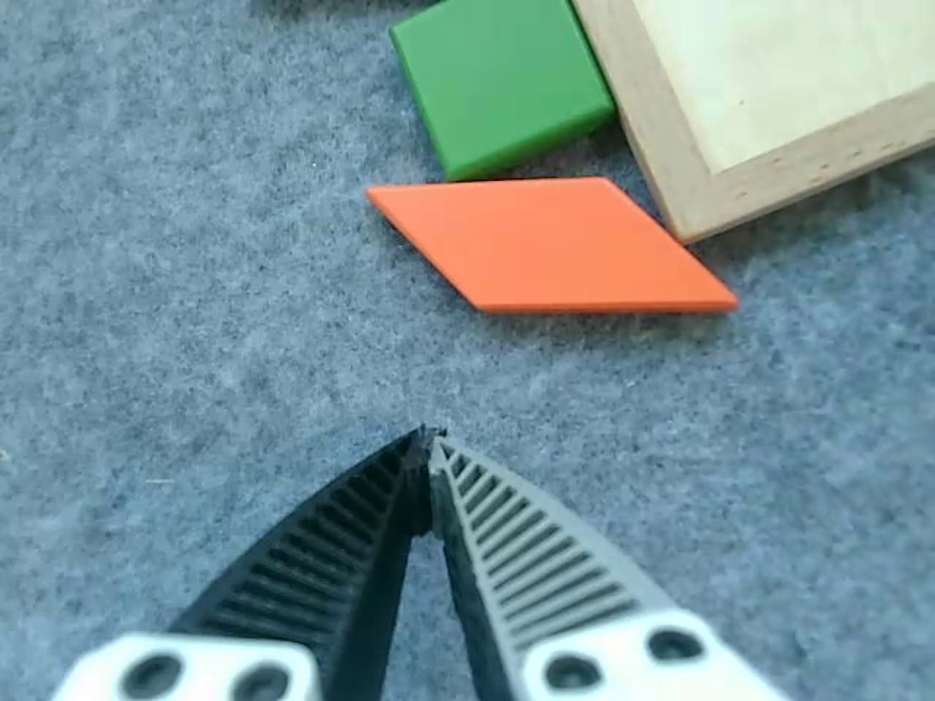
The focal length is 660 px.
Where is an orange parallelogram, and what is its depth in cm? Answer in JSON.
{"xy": [520, 244], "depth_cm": 12.6}
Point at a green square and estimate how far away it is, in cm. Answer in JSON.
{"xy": [504, 73], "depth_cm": 12.8}
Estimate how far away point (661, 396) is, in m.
0.129
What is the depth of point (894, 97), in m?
0.120
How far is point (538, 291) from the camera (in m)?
0.125
